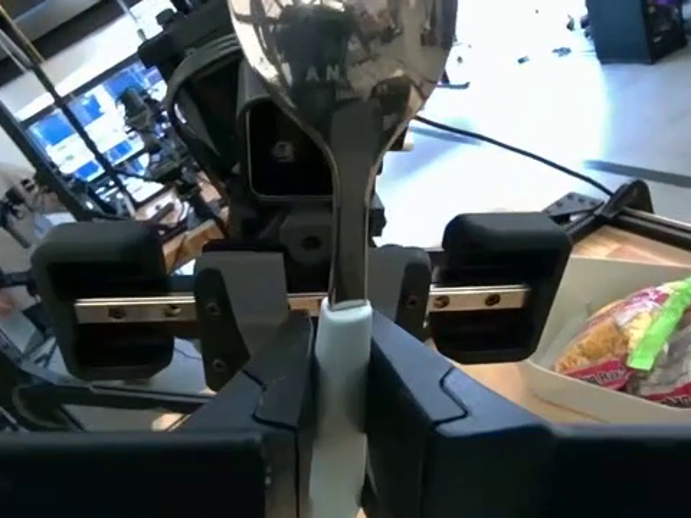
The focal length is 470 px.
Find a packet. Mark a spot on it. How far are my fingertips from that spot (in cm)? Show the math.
Where the fingertips would meet: at (342, 335), depth ≈ 10.9 cm
Packet: at (618, 346), depth ≈ 37.3 cm
Ahead = object depth − fingertip depth = 37.3 − 10.9 = 26.4 cm
Right of the fingertips ≈ 24.7 cm
Down from the fingertips ≈ 5.4 cm
Total distance = √(ahead² + right² + down²) = √(26.4² + 24.7² + 5.4²) = 36.6 cm
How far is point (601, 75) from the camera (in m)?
3.154
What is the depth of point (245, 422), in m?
0.060
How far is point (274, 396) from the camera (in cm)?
6.7
